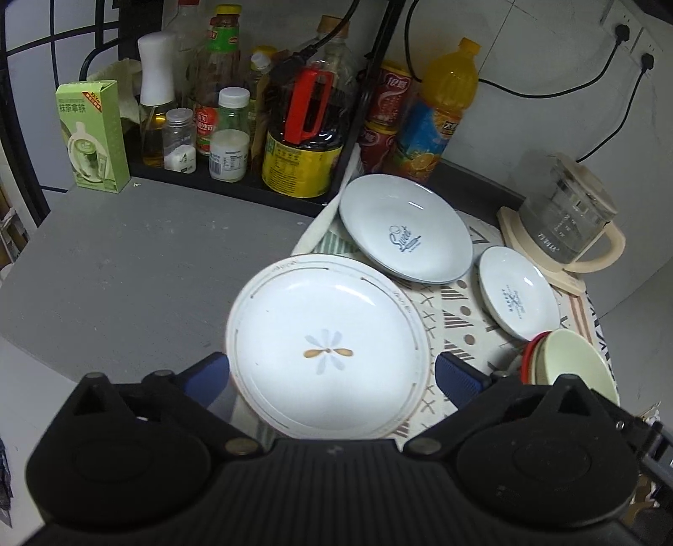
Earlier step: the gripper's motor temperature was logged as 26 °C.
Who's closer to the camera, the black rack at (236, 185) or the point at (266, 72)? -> point at (266, 72)
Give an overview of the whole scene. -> This is a kitchen counter seen from above, with a grey surface on the left and a patterned cloth under white dishes on the right. Bottles and jars stand on a black rack at the back, near a green carton and an orange drink bottle. A glass pot sits by the wall on the right, below plugged-in power cords.
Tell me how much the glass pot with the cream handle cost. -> Can't tell from the photo.
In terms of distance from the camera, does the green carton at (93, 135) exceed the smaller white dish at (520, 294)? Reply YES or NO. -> NO
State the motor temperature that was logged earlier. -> The logged motor temperature was 26 °C.
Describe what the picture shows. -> A black gripper is positioned over a kitchen counter holding white plates, a stack of bowls, a glass pot and a rack of bottles.
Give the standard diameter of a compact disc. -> A standard compact disc is 12 centimetres in diameter.
